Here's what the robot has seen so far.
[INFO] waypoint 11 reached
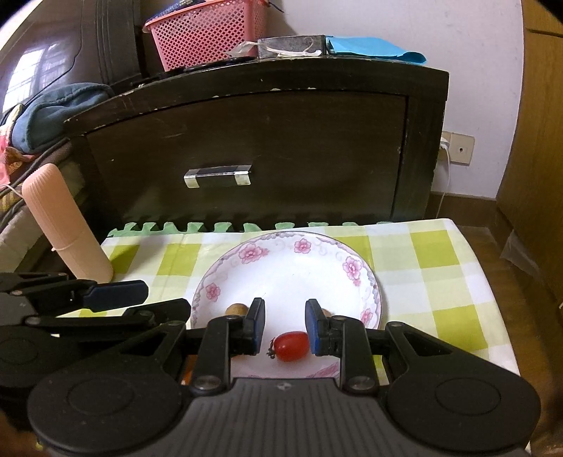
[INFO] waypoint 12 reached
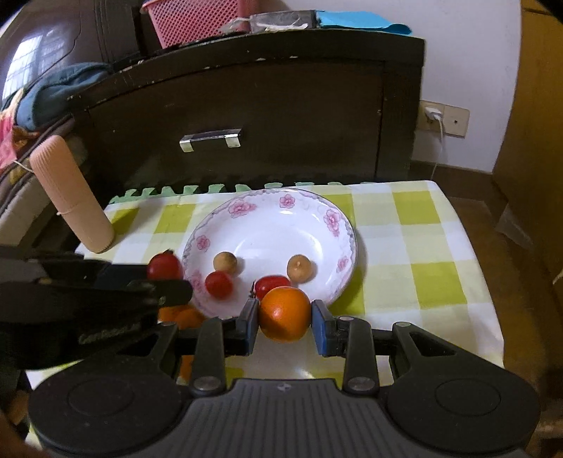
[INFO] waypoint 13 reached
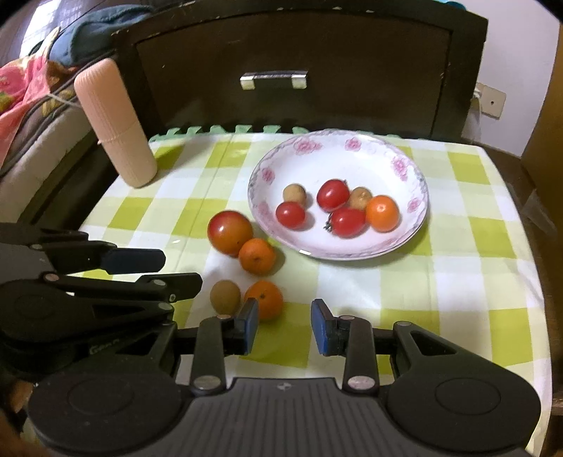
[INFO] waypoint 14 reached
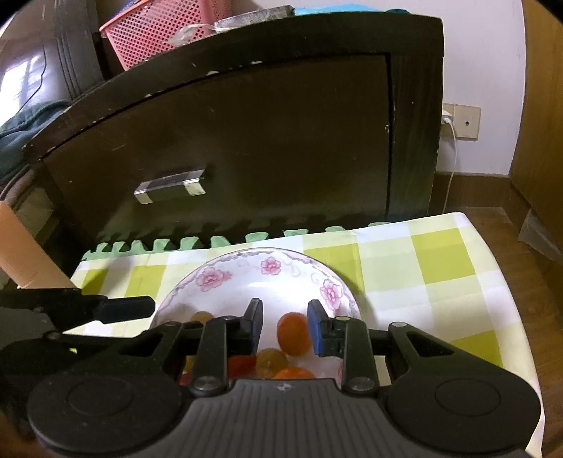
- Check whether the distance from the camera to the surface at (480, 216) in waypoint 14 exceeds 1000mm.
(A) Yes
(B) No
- (B)
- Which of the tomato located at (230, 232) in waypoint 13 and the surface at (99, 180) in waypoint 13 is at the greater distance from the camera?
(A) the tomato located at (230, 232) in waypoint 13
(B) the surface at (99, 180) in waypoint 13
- (B)
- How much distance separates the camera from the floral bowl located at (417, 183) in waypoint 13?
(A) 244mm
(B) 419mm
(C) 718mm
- (A)
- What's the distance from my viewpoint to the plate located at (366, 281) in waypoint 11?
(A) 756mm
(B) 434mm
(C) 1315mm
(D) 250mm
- (D)
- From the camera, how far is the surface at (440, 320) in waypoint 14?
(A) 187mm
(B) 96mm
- (A)
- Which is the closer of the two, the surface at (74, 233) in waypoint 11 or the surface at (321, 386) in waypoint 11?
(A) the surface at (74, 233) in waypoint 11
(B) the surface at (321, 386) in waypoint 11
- (B)
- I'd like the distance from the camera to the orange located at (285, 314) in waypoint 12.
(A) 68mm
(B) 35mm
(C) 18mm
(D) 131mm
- (D)
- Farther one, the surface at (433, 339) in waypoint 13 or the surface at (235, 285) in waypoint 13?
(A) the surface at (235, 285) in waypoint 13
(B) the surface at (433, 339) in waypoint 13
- (A)
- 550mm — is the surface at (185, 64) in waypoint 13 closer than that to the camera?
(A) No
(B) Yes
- (B)
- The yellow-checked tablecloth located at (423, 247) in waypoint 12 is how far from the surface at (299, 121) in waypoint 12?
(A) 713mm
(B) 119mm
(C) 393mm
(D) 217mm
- (D)
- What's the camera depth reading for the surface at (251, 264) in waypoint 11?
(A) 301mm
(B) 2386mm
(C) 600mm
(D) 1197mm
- (A)
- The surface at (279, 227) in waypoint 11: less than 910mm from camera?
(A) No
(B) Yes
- (B)
